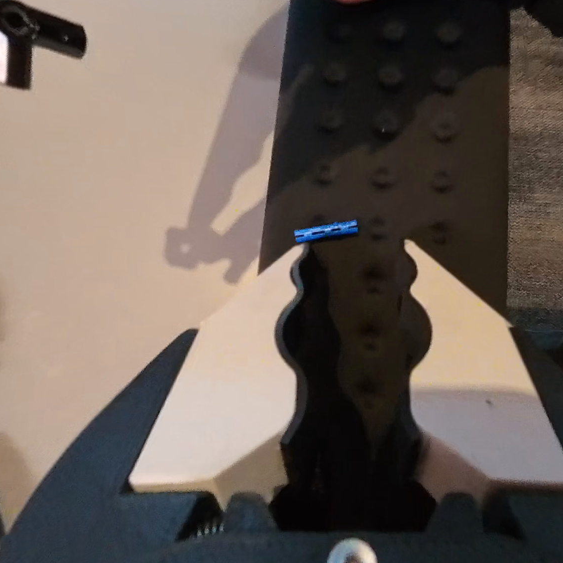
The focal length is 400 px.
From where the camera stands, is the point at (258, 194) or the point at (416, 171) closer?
point at (416, 171)
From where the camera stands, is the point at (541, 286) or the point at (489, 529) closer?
point at (489, 529)
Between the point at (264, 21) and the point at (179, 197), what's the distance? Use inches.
3.8
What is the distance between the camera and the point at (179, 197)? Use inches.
7.7
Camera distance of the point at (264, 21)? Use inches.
8.0
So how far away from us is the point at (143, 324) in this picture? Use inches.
7.4
